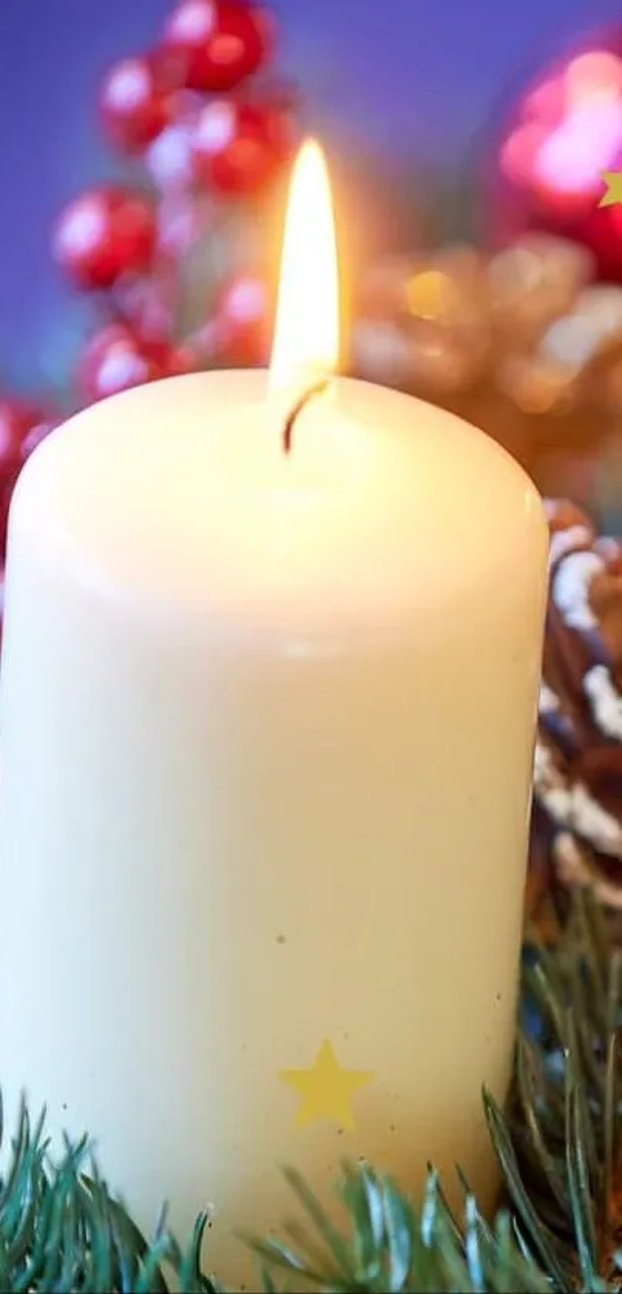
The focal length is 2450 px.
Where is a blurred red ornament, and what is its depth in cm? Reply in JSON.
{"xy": [105, 236], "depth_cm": 35.9}
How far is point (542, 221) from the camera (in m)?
0.354
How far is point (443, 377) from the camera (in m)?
0.358
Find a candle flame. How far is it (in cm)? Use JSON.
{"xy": [307, 281], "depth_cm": 28.7}
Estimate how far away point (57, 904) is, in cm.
27.9
